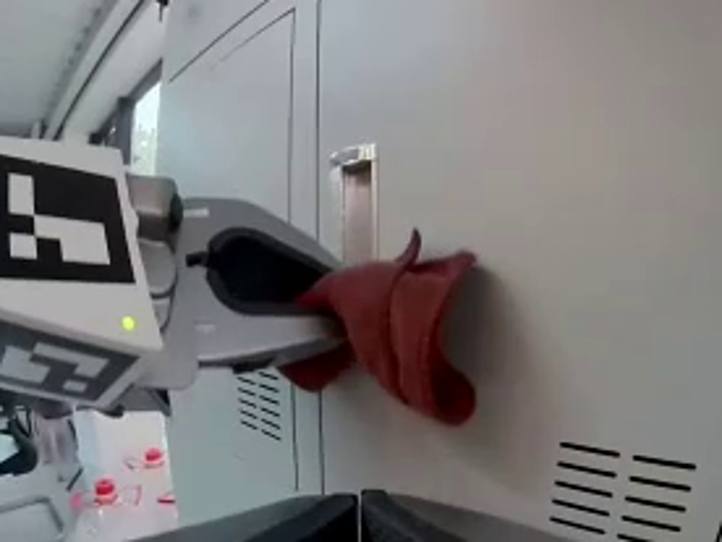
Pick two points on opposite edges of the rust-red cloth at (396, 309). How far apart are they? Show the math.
Physical size ~ 7.6 cm
Endpoints: (379, 380), (415, 232)
Size in the image = sqrt((415 - 379)**2 + (380 - 232)**2) = 152 px
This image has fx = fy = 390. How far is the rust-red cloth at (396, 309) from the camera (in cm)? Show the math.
Depth = focal length * physical size / size in the image = 390 * 7.6 / 152 = 19.5 cm
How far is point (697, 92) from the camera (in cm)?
13.1
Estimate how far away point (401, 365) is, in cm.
18.0
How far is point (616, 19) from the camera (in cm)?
14.8
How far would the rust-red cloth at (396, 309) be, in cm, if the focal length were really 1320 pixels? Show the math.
Depth = focal length * physical size / size in the image = 1320 * 7.6 / 152 = 66.0 cm
